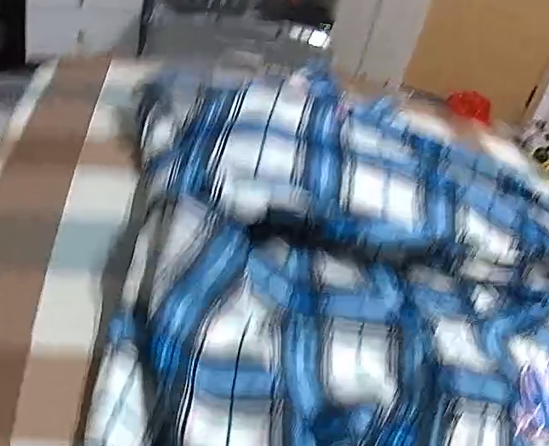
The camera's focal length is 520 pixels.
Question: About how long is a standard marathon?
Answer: A standard marathon is about 42.2 kilometres long.

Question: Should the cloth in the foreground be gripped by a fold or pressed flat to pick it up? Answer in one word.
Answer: Fold

Question: depth from camera for the plaid shirt at 336,386
Roughly is fine.
Answer: approx. 11 inches

Question: depth from camera for point 127,18
Roughly is fine.
Answer: approx. 55 inches

Question: How much farther into the scene does point 548,190 lie than point 514,375? Roughly is fine.
Answer: approx. 8 inches

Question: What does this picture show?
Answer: A blurry indoor view of crumpled blue and white plaid cloth lying on a surface with brown, white and grey stripes or checks.

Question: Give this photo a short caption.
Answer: Blue and white plaid fabric

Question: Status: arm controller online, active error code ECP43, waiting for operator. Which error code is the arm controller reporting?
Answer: ECP43

